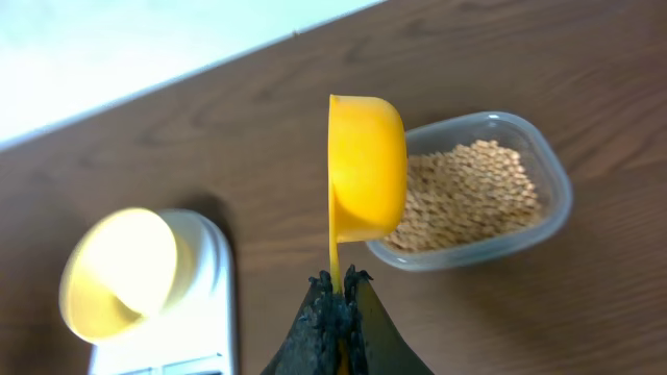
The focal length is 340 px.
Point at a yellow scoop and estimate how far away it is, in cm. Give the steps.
Pixel: (352, 220)
Edges: (328, 193), (404, 193)
Apparent size = 404 − 328 = 76 px
Real size ≈ 2.6 cm
Depth = focal length × real size / apparent size = 340 × 2.6 / 76 = 11.6 cm
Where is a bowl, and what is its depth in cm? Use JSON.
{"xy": [501, 126], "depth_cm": 28.9}
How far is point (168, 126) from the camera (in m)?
0.51
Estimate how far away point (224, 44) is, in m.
0.50
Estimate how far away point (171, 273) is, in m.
0.29
